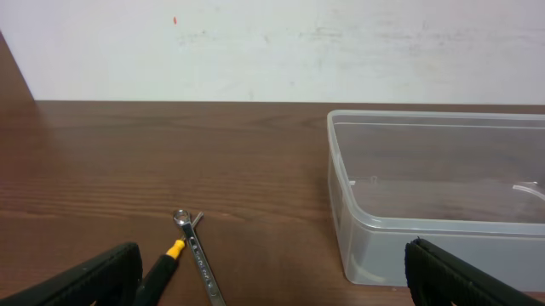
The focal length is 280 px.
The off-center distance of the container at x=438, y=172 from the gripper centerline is 8.8 in to the right.
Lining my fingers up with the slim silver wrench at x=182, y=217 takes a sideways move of 4.4 in to the left.
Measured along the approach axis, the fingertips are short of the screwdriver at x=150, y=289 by 3.8 in.
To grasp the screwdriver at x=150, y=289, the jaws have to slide left.
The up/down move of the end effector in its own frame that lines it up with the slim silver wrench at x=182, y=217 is 5.7 in down.
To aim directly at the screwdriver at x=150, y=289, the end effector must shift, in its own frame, down.
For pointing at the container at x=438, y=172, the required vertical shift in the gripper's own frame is down.
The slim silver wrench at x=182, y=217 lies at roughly 13.2 in from the camera.
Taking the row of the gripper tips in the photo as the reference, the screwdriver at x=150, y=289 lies below it.
